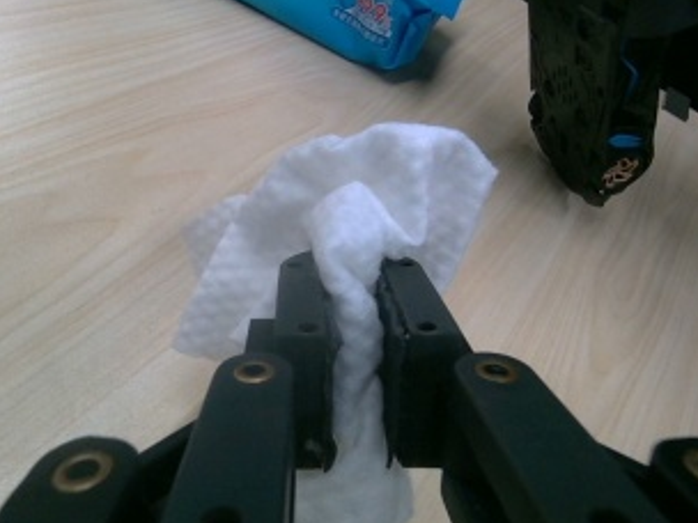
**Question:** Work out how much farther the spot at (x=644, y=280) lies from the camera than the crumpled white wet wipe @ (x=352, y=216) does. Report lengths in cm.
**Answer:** 16.2 centimetres

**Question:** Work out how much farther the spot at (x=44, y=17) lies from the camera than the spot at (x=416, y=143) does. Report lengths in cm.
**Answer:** 10.8 centimetres

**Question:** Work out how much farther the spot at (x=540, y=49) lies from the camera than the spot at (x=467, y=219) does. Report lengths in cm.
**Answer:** 13.4 centimetres

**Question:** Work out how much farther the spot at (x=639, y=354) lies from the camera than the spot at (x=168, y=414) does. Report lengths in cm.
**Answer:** 9.1 centimetres

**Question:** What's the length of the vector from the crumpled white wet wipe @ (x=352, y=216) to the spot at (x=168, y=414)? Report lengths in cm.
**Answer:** 7.9 centimetres

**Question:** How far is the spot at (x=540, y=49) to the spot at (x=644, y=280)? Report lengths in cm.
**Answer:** 12.4 centimetres

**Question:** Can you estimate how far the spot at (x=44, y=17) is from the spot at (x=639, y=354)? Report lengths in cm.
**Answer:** 29.8 centimetres

